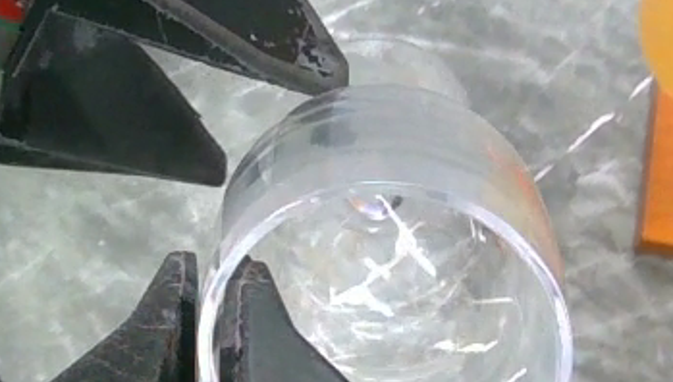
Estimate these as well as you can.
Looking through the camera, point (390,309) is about 0.177 metres away.
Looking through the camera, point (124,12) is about 0.188 metres away.
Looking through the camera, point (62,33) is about 0.261 metres away.
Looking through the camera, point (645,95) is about 0.431 metres away.
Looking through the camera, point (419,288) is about 0.176 metres away.
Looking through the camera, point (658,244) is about 0.385 metres away.
